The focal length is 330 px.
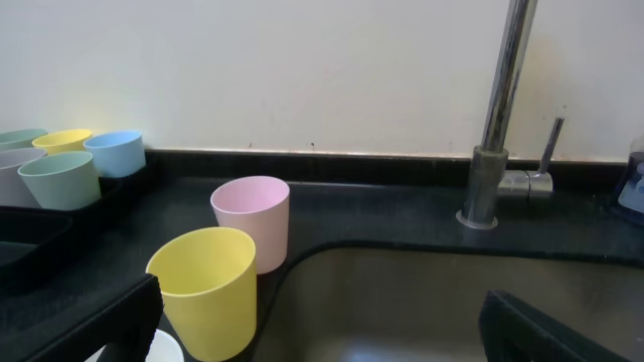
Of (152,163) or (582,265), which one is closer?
(582,265)

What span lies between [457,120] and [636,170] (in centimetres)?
22.5

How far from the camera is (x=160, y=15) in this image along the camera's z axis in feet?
1.507

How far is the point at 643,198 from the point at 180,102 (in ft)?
2.120

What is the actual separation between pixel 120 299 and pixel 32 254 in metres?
0.340

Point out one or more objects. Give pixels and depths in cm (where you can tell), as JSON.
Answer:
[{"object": "tap", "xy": [499, 120], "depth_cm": 36.3}, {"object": "pink cup", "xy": [252, 221], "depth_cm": 30.0}, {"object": "yellow cup", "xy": [202, 290]}]

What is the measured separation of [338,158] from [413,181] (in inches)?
4.68

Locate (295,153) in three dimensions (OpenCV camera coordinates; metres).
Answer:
(-0.039, -0.048, 0.515)

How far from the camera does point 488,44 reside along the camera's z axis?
1.408 ft

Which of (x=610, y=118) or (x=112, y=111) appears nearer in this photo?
(x=610, y=118)

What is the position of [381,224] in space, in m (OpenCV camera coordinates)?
(0.079, 0.052, 0.422)

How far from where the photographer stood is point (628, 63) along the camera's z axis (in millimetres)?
424

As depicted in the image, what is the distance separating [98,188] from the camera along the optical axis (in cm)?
43.4

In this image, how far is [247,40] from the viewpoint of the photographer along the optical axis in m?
0.461

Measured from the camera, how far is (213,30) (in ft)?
1.509

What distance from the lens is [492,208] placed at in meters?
0.402

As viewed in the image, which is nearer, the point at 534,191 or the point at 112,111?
the point at 534,191

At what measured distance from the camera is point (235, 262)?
279mm
